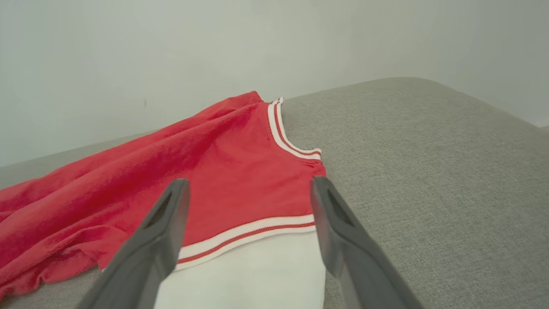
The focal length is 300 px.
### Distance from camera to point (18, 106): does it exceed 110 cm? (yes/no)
no

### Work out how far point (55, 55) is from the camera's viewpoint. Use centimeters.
about 54.5 cm

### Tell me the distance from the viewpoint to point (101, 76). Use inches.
about 22.5 in

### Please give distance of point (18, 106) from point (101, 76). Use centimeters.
about 18.2 cm

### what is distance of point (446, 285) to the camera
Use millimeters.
about 172 mm

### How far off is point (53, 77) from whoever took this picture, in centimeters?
about 55.9 cm

